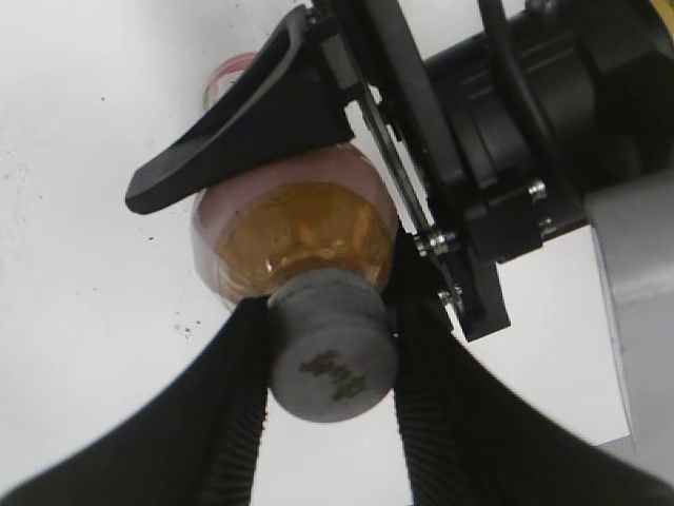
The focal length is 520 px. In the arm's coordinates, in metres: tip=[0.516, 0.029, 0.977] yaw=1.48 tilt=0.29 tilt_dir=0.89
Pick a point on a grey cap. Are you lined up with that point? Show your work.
Grey cap: at (331, 353)
Where the gripper would land: (334, 341)
Gap right in the picture ≈ -0.005 m
Gap up in the picture ≈ 0.013 m (measured parallel to the ground, though from here the point appears below the landing spot)
Picture right, in the arm's axes = (cos(yaw), sin(yaw)) = (cos(1.48), sin(1.48)) = (0.091, 0.996)
Picture up, in the arm's axes = (-sin(yaw), cos(yaw)) = (-0.996, 0.091)
Move = gap right × picture right + gap up × picture up = -0.005 × (0.091, 0.996) + 0.013 × (-0.996, 0.091) = (-0.013, -0.004) m
Target = tip + move = (0.516, 0.029) + (-0.013, -0.004) = (0.503, 0.025) m
Length of the move = √((-0.013)² + (-0.004)²) = 0.014 m
Lined up (within 0.02 m)? 0.014 < 0.02, so yes
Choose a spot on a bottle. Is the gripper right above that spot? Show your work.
Bottle: at (291, 227)
Where the gripper would land: (334, 341)
Gap right in the picture ≈ -0.006 m
Gap up in the picture ≈ 0.018 m
Picture right, in the arm's axes = (cos(yaw), sin(yaw)) = (cos(1.48), sin(1.48)) = (0.091, 0.996)
Picture up, in the arm's axes = (-sin(yaw), cos(yaw)) = (-0.996, 0.091)
Move = gap right × picture right + gap up × picture up = -0.006 × (0.091, 0.996) + 0.018 × (-0.996, 0.091) = (-0.018, -0.004) m
Target = tip + move = (0.516, 0.029) + (-0.018, -0.004) = (0.498, 0.025) m
Length of the move = √((-0.018)² + (-0.004)²) = 0.018 m
Lined up (within 0.02 m)? 0.018 < 0.02, so yes
